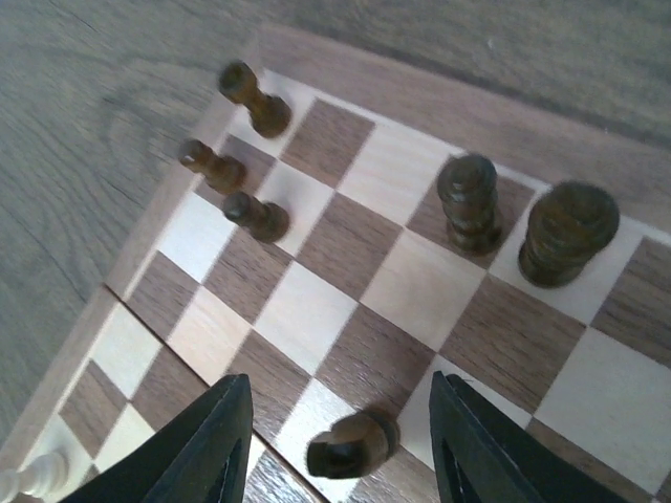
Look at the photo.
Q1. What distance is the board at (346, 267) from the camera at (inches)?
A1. 5.7

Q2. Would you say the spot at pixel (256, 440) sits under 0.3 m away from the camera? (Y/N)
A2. Y.

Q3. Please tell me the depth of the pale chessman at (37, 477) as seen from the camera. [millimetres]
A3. 165

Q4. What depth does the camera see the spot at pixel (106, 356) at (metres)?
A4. 0.177

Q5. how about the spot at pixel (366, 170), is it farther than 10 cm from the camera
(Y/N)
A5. Y.

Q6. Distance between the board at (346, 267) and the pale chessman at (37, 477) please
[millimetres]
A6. 154

